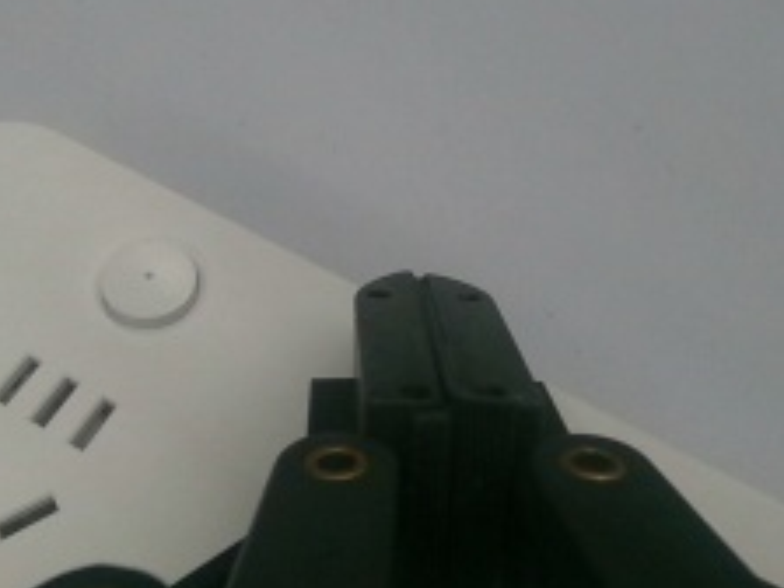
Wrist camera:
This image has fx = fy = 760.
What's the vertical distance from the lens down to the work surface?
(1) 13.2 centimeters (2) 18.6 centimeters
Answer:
1
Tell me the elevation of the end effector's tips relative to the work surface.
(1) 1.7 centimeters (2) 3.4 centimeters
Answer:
2
